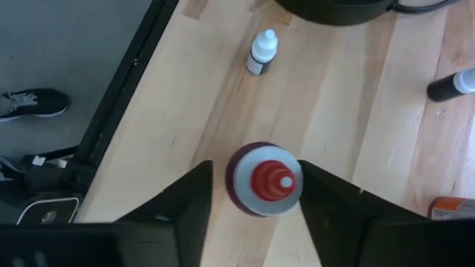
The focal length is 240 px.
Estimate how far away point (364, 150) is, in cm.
19.6
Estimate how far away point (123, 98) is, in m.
0.19
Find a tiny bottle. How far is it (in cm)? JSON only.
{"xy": [263, 52], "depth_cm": 16.8}
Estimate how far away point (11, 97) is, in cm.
86.7
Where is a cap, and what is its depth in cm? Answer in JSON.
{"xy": [272, 180], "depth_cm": 8.9}
